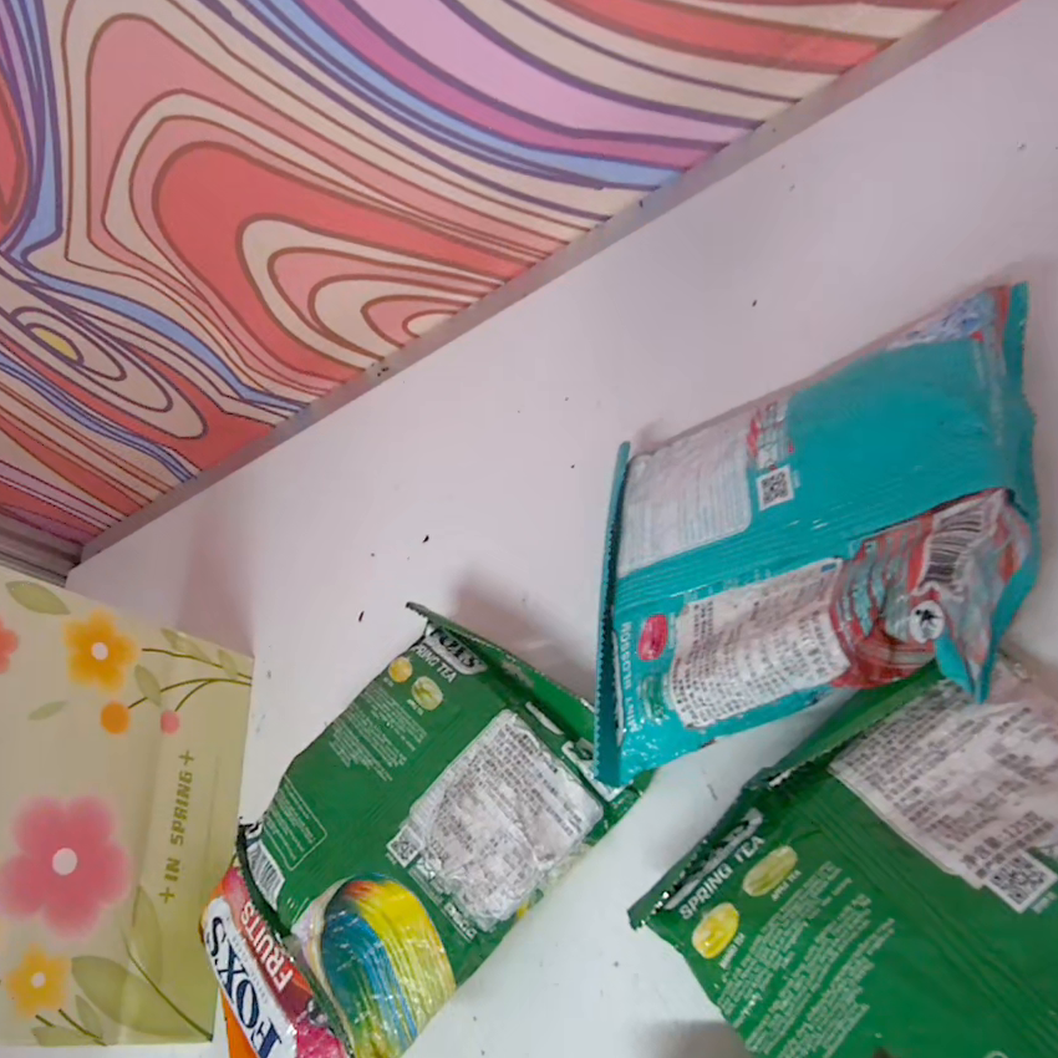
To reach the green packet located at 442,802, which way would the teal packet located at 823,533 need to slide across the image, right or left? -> Left.
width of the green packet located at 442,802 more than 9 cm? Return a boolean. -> True
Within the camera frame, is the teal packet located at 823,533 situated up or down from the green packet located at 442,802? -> Up.
